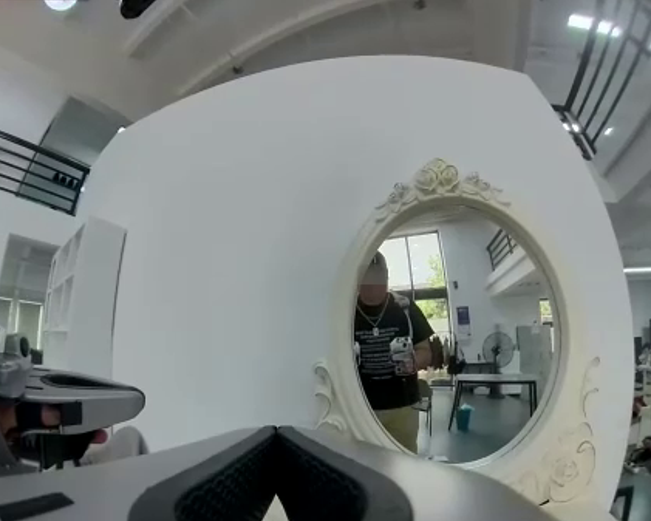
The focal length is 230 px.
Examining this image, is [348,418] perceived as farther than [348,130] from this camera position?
No

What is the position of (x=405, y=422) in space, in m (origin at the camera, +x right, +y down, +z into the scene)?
(0.194, 0.347, 0.438)

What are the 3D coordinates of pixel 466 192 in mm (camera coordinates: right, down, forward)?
(308, -155, 497)

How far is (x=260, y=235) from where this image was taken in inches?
27.35

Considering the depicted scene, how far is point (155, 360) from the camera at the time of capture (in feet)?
2.340

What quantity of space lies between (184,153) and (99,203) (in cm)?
133.9

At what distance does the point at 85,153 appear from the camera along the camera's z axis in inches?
97.01

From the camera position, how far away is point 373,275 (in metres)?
0.547

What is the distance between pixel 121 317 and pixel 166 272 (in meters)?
0.445

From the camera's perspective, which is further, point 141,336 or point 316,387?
point 141,336

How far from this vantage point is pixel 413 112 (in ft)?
2.195

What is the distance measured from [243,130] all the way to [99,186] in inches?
79.92

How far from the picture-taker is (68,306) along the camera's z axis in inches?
30.60

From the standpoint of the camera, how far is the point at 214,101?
115.5 centimetres

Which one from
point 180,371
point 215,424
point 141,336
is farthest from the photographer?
point 141,336

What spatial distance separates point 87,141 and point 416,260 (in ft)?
15.612

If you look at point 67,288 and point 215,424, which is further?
point 67,288

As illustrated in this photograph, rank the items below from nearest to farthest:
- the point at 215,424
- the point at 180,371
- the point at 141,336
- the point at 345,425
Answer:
the point at 345,425 → the point at 215,424 → the point at 180,371 → the point at 141,336

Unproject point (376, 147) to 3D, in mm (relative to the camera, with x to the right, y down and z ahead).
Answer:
(148, -319, 660)

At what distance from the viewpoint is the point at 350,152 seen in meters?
0.683

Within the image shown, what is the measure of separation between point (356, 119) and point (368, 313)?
59.6 centimetres

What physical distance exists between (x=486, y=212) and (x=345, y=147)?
16.35 inches

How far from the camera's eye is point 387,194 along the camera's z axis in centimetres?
59.8
